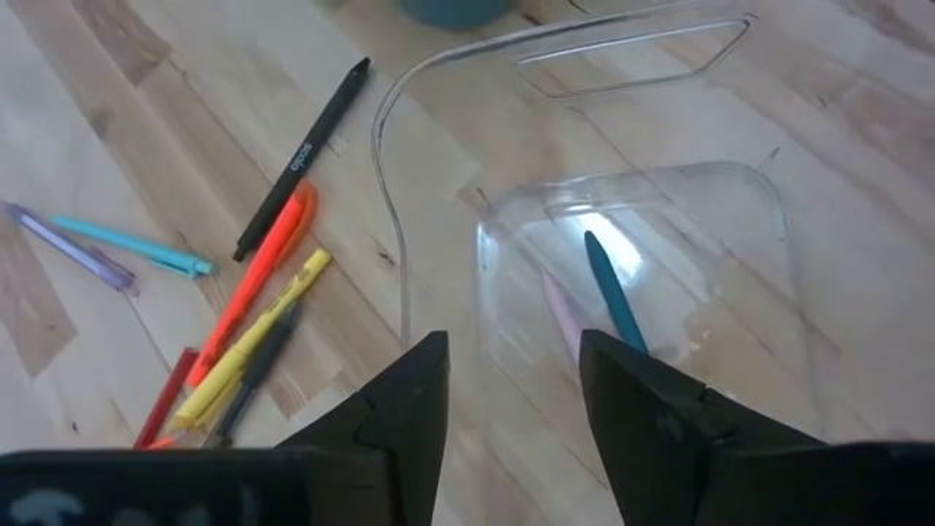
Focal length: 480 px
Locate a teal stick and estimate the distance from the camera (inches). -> (611, 292), 9in
